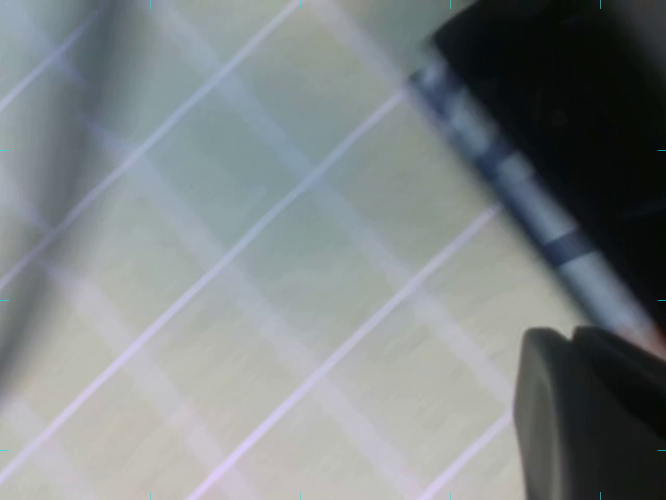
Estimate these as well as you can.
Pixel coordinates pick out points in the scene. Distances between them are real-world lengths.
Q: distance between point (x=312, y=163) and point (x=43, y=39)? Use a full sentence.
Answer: A string stretched from point (x=312, y=163) to point (x=43, y=39) would measure 4.4in.
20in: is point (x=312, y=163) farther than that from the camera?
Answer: no
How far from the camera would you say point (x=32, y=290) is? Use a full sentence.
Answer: Point (x=32, y=290) appears at a camera distance of 8.6in.
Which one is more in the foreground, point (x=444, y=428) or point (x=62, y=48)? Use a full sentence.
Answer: Of point (x=444, y=428) and point (x=62, y=48), the lower depth value goes to point (x=444, y=428).
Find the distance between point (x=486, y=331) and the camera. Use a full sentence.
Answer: The camera sees point (x=486, y=331) at a depth of 7.6in.
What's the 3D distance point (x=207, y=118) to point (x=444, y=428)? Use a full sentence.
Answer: A straight line from point (x=207, y=118) to point (x=444, y=428) would be 5.1in long.
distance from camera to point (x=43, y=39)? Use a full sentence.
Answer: Point (x=43, y=39) lies at roughly 9.1in from the camera.
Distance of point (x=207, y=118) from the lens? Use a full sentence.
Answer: Looking through the camera, point (x=207, y=118) is about 8.6in away.
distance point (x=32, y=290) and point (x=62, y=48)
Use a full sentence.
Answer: As the crow flies, point (x=32, y=290) to point (x=62, y=48) is 3.4in.
